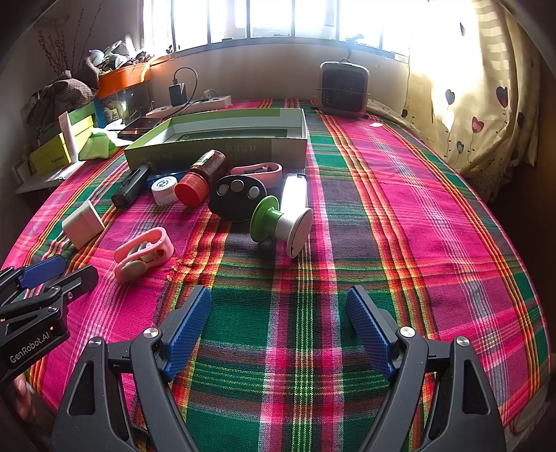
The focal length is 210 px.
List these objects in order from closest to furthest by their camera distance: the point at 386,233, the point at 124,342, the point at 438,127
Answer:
the point at 124,342
the point at 386,233
the point at 438,127

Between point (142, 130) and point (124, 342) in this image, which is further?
point (142, 130)

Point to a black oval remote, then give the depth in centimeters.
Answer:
(238, 195), 16.7 centimeters

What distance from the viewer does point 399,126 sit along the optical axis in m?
0.432

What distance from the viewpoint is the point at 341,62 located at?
0.351 m

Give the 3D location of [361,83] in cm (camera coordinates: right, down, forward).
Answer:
(18.6, -32.7, 35.6)

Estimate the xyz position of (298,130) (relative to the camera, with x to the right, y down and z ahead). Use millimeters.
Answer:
(35, -166, 317)

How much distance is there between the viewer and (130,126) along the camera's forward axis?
369 mm

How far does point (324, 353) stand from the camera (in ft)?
0.320

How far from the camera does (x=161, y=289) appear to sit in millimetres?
123

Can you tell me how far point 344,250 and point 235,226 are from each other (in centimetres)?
8.4

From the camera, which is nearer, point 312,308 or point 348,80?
point 312,308

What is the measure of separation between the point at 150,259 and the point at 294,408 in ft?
0.425

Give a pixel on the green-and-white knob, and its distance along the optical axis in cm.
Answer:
(281, 222), 13.2 cm

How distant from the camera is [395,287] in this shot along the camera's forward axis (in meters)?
0.124

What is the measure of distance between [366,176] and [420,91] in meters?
0.541

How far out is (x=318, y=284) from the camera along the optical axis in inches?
5.00

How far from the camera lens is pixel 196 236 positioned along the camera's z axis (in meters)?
0.157

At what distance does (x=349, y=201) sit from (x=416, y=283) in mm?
96
